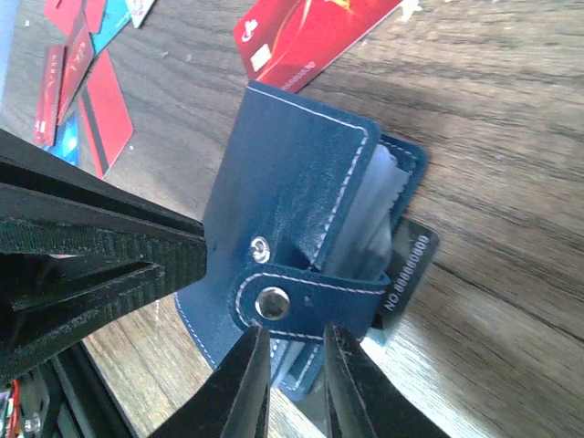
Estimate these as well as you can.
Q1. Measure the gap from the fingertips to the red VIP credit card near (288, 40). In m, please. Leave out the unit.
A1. 0.124

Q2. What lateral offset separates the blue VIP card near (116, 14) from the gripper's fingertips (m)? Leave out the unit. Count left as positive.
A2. 0.129

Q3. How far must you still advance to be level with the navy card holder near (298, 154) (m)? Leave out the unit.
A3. 0.039

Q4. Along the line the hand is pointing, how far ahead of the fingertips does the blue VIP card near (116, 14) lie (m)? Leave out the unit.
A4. 0.218

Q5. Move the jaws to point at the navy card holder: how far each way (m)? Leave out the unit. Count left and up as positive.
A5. [-0.001, 0.042]

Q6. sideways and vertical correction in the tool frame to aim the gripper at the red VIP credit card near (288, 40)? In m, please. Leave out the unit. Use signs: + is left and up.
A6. [0.004, 0.076]

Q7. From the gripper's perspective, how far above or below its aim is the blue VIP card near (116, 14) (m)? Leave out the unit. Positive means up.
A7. 0.098

